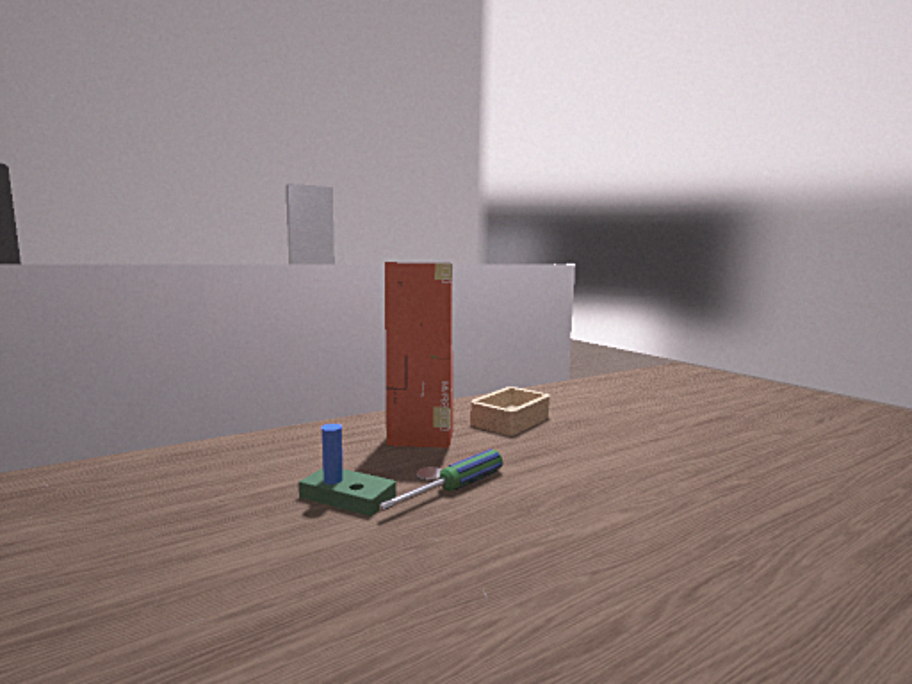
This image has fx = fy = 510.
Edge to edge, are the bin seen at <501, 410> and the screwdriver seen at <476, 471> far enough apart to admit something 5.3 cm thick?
Yes
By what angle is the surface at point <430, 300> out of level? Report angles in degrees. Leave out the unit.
90
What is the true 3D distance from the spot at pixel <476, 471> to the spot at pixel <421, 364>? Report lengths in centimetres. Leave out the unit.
12.3
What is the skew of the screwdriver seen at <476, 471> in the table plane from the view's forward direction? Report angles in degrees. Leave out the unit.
45
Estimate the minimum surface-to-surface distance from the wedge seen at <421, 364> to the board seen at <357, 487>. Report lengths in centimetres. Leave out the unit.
9.0
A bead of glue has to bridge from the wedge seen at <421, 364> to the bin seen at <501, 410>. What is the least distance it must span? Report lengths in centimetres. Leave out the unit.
2.5
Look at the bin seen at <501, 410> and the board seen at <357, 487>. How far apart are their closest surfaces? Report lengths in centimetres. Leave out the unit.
17.7
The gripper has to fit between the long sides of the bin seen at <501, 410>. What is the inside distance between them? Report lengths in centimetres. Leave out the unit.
4.8
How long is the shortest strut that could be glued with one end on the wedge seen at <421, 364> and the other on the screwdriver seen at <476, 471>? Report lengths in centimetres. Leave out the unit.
5.6
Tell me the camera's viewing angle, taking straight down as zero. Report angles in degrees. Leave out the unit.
80
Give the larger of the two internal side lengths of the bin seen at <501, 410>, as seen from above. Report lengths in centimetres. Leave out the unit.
7.8
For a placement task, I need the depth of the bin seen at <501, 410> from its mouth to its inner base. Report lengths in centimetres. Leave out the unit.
2.2
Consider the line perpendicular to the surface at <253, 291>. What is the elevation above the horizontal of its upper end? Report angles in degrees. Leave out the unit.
0
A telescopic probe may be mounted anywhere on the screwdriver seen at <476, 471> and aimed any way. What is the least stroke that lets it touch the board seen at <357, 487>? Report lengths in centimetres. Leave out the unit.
0.7
